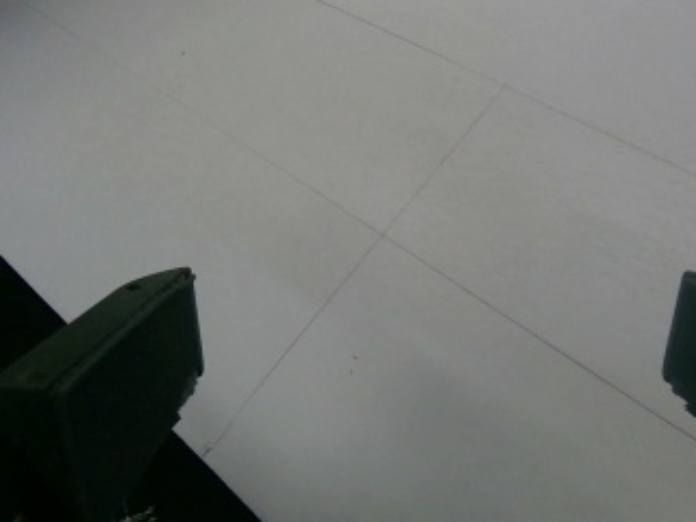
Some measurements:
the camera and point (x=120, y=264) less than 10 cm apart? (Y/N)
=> N
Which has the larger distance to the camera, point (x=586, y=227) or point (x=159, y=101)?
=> point (x=159, y=101)
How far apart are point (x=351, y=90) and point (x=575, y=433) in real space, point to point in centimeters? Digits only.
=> 18
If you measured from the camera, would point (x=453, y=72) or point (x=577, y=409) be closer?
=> point (x=577, y=409)
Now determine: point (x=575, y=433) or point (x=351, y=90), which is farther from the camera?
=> point (x=351, y=90)
